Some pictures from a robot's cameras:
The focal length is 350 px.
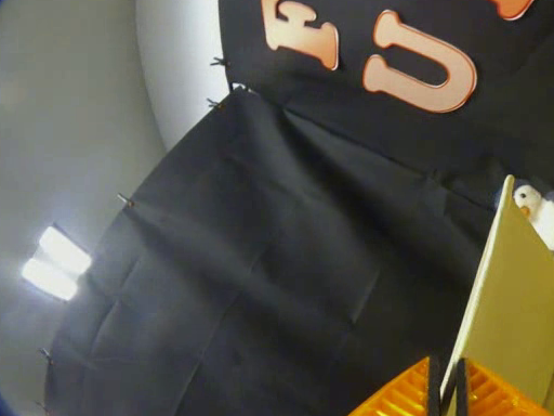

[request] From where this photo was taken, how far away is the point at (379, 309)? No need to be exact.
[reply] 0.99 m
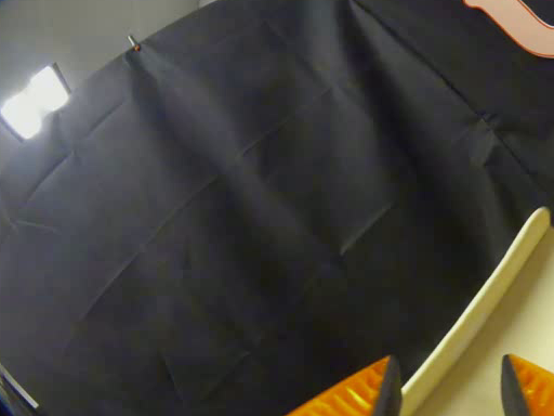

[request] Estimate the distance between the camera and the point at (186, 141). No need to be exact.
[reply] 0.91 m
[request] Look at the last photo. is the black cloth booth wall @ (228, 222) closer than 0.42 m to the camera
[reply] no
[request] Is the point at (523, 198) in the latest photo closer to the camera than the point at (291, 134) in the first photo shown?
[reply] yes
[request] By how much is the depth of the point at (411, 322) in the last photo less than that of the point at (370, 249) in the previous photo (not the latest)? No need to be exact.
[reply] 0.28 m
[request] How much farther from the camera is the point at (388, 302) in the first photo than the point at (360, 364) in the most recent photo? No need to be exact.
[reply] 0.21 m
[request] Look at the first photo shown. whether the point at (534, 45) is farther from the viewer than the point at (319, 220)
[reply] no
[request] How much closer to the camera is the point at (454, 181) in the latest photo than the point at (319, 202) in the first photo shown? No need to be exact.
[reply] 0.30 m
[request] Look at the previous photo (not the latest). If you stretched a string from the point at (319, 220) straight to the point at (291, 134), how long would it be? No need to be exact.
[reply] 0.42 m
